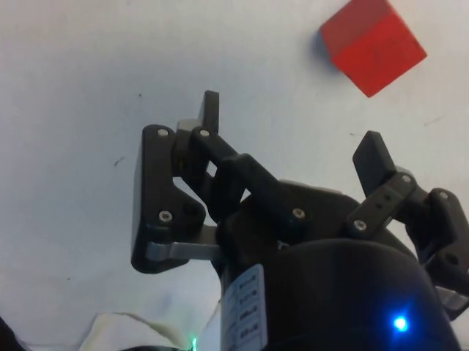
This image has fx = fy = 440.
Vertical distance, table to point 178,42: 0.00 m
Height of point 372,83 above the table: 0.05 m
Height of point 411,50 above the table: 0.05 m
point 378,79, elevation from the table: 0.05 m
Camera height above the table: 0.33 m
